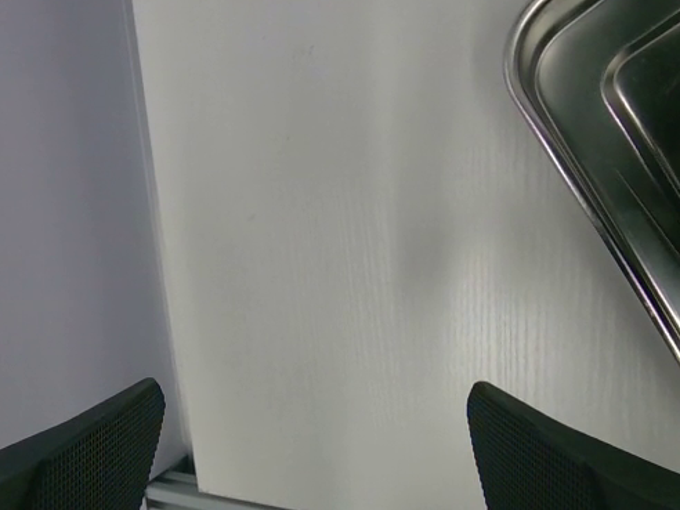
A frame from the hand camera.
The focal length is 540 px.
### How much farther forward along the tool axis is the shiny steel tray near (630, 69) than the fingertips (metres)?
Approx. 0.154 metres

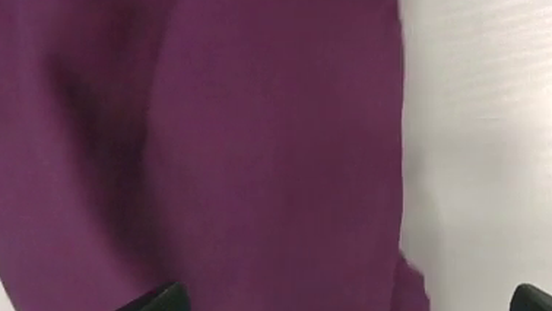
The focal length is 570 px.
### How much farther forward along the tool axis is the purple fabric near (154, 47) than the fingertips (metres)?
Approx. 0.127 metres

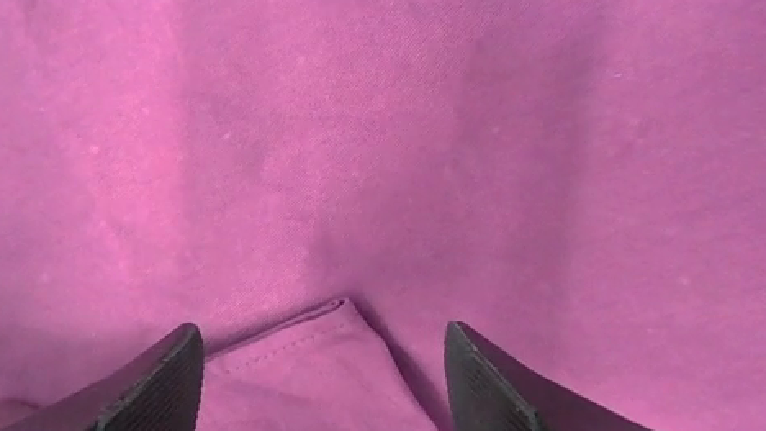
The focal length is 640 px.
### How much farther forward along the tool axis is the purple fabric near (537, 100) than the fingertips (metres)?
Approx. 0.055 metres

